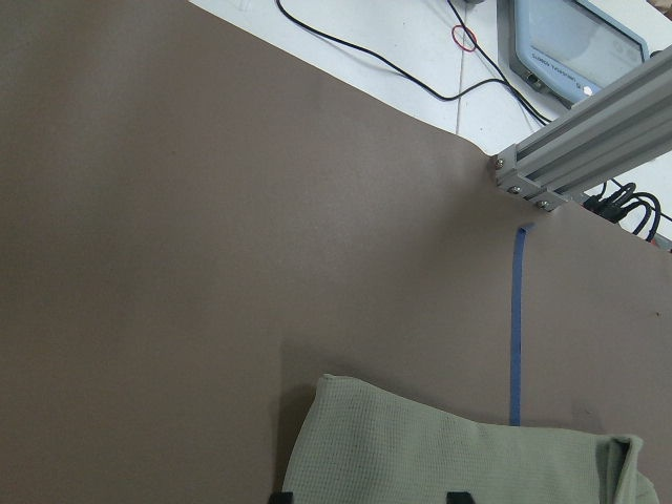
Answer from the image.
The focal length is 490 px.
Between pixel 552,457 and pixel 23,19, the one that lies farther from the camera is pixel 552,457.
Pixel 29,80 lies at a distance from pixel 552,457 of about 0.414 metres.
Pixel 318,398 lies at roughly 0.269 metres from the camera.
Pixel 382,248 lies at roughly 0.344 metres from the camera.
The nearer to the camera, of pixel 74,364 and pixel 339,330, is pixel 74,364.
